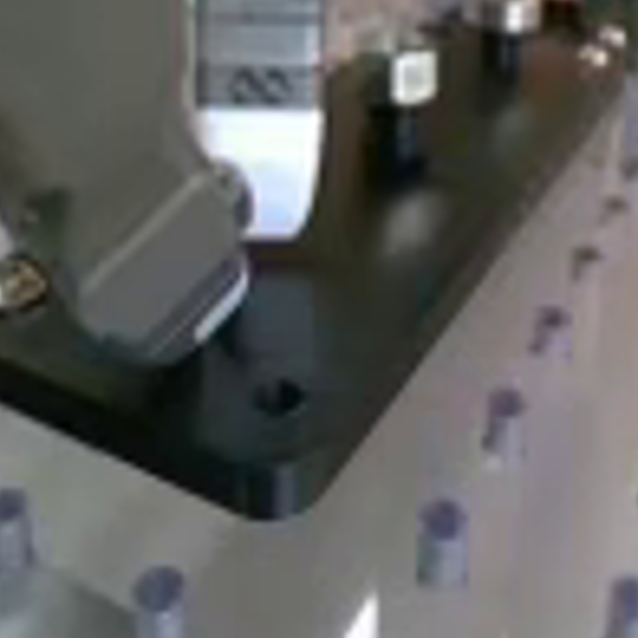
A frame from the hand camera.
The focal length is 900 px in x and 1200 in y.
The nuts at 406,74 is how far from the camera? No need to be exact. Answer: 19 centimetres
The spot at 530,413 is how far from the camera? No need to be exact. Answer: 13 centimetres
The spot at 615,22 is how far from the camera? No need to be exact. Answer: 29 centimetres
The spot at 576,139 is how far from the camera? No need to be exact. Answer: 21 centimetres
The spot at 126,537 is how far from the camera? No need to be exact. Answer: 12 centimetres
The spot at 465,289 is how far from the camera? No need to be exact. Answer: 16 centimetres
